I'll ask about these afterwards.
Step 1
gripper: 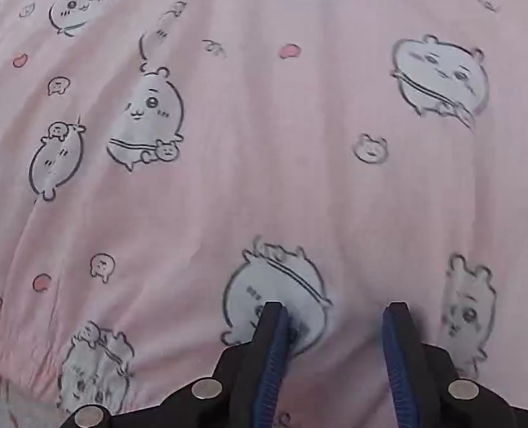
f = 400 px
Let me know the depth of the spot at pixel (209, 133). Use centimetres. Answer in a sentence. It's 14.8 cm away.
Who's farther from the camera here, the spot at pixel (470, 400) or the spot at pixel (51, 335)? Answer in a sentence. The farther one is the spot at pixel (51, 335).
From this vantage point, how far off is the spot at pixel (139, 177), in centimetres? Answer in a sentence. That's 14.8 cm.
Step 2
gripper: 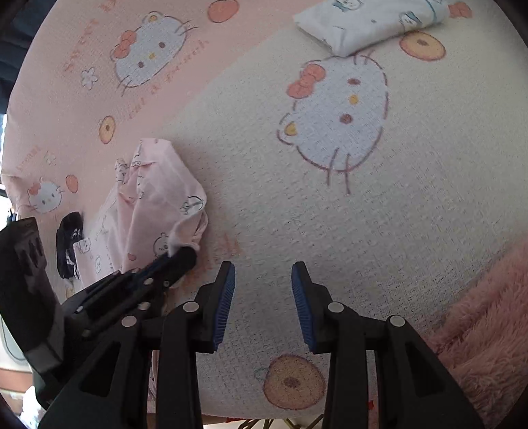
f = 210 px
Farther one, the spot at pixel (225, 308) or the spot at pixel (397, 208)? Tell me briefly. Farther: the spot at pixel (397, 208)
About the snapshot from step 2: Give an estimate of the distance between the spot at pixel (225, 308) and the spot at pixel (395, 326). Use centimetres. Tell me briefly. Best guess: 7.3 cm.
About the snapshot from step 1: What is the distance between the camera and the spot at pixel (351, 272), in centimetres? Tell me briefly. Roughly 12.7 cm.
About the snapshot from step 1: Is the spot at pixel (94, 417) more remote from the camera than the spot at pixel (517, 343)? no
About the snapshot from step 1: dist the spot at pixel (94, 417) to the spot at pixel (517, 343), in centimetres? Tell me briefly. Best guess: 13.1 cm.
